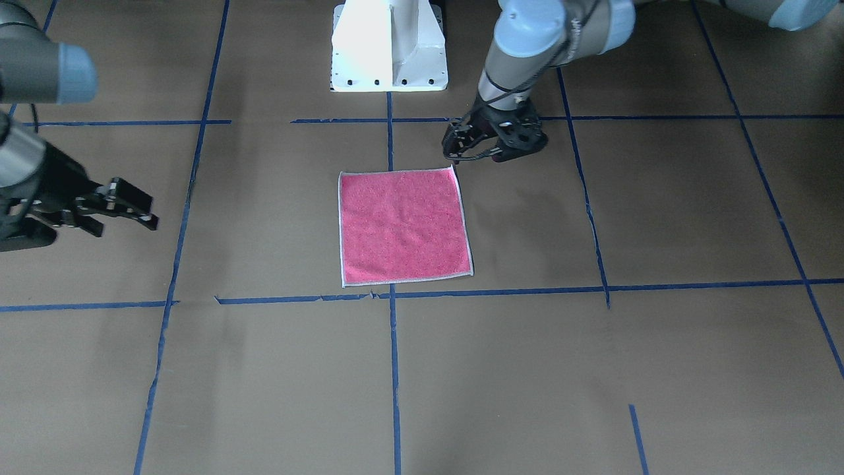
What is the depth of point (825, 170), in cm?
99.7
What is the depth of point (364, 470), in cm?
71.9
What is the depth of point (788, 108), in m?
1.07
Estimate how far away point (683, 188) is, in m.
0.96
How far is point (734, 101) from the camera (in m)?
1.06
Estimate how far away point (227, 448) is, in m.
0.72
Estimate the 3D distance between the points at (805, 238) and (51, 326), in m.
1.43
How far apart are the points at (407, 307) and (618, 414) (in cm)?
39.8
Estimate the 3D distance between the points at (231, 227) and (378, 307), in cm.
32.8
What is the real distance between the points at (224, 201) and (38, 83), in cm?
53.8
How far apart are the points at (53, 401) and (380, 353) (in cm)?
53.2
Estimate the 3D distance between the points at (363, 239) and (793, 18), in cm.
126.8
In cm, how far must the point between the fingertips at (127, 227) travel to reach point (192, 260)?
18.0
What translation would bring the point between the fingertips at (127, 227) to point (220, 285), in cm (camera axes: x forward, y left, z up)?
15.4, -6.9, -10.1
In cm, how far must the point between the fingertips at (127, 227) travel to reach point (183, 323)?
20.4
